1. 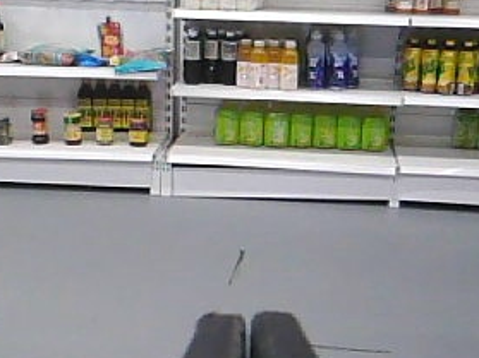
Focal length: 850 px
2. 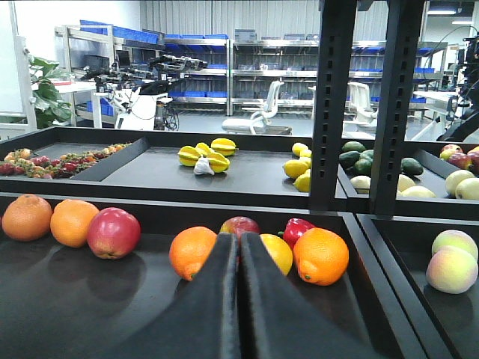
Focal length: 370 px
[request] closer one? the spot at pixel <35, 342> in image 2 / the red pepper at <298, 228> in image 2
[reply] The spot at pixel <35, 342> in image 2 is in front.
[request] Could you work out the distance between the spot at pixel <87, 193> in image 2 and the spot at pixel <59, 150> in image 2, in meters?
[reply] I get 0.69 meters.
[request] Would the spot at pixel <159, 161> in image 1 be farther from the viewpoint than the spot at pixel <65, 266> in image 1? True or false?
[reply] True
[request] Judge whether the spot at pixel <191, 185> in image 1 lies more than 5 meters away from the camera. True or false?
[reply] False
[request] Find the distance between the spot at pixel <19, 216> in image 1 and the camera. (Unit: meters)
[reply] About 3.02 meters.
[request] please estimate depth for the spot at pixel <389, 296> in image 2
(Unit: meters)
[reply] The spot at pixel <389, 296> in image 2 sits about 0.50 meters away.
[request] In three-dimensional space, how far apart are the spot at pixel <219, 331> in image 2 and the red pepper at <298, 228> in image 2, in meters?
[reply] Just about 0.66 meters.
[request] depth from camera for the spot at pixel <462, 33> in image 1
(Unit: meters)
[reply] That's 3.26 meters.
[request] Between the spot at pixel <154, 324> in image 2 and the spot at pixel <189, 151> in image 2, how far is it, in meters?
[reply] 1.27 meters
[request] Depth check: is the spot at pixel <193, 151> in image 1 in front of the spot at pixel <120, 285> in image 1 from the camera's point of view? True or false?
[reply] False
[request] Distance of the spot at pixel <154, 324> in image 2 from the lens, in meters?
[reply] Looks like 0.07 meters.
